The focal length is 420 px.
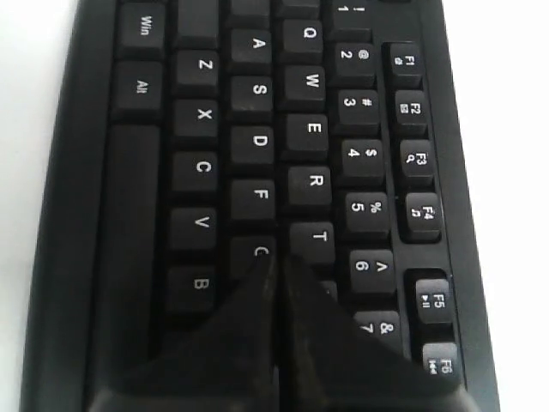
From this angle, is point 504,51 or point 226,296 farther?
point 504,51

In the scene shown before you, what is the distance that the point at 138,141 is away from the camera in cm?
14.2

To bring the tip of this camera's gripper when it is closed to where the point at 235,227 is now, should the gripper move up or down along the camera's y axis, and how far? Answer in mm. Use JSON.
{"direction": "up", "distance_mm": 21}

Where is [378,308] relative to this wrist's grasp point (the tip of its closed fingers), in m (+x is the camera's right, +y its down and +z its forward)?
(0.032, 0.004, 0.014)

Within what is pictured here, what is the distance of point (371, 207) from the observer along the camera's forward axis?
142 mm

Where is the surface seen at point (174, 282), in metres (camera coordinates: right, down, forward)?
(-0.031, 0.029, 0.130)

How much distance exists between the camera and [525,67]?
0.620 ft

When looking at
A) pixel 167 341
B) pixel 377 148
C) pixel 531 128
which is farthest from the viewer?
pixel 531 128

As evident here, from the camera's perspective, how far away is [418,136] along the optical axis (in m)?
0.152

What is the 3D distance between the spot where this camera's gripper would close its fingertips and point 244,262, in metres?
0.020

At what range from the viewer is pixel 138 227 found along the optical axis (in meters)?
0.135

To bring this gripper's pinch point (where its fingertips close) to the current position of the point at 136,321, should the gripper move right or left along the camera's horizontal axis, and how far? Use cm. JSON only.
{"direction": "left", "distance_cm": 4.3}

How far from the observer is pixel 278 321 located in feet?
0.340

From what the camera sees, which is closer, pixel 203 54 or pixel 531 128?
pixel 203 54

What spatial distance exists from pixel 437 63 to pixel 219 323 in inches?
5.17

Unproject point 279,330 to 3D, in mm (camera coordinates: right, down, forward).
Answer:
(1, 35, 106)

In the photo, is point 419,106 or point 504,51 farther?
point 504,51

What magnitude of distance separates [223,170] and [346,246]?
0.159 feet

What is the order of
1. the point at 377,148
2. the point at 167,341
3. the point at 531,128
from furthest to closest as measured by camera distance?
the point at 531,128 → the point at 377,148 → the point at 167,341

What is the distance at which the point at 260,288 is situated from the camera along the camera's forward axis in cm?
9.4

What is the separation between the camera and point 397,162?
5.81 inches

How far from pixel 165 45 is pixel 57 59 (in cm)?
4.7

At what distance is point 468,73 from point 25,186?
18.3 centimetres

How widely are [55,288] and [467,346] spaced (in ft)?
0.428

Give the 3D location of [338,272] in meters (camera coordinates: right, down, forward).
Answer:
(0.021, 0.027, 0.137)

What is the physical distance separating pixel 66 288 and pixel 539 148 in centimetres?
18.8

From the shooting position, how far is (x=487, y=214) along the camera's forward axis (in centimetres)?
17.0
